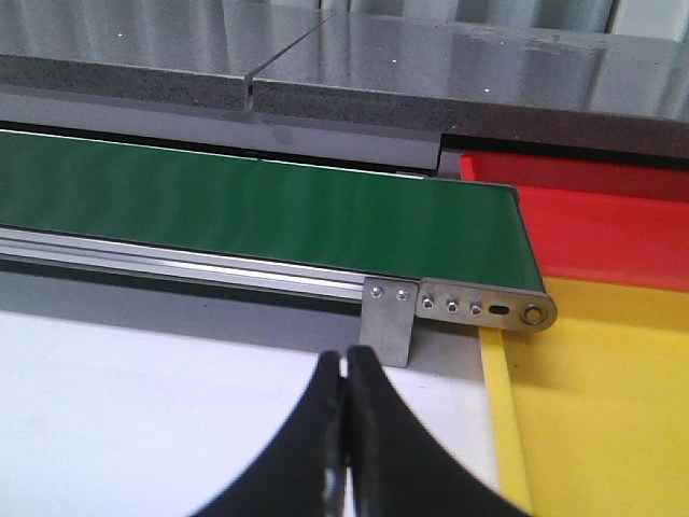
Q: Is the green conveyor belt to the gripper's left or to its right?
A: left
